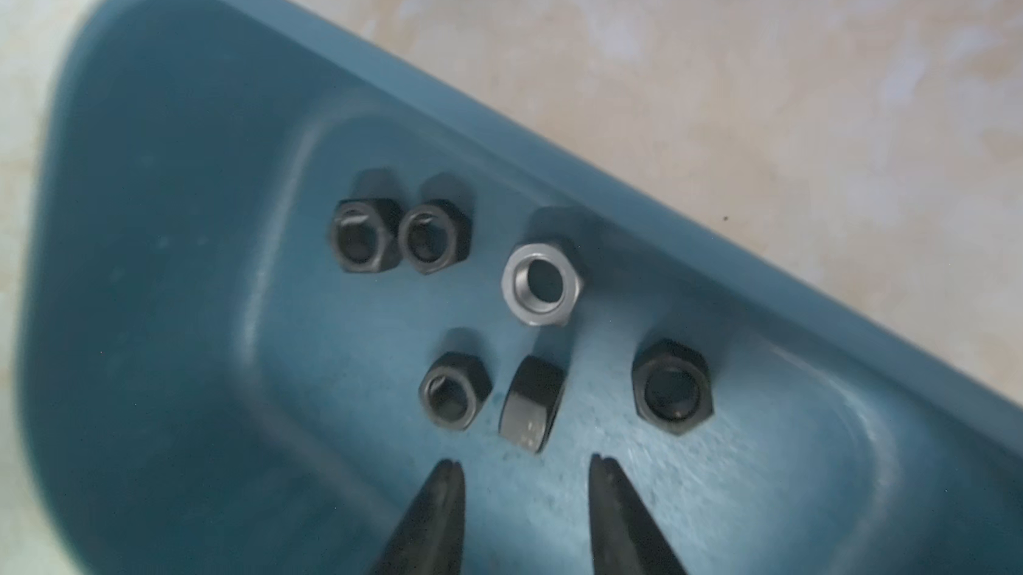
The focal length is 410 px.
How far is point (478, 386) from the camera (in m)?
0.136
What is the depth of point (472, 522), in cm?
15.3
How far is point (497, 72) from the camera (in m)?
0.132
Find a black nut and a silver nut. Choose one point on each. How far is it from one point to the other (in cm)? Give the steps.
Black nut: at (671, 373), depth ≈ 11.8 cm
Silver nut: at (541, 277), depth ≈ 13.0 cm
Difference across the image ≈ 4.4 cm
Depth difference = 13.0 − 11.8 = 1.2 cm
Distance = √(difference across the image² + depth difference²) = √(4.4² + 1.2²) = 4.6 cm
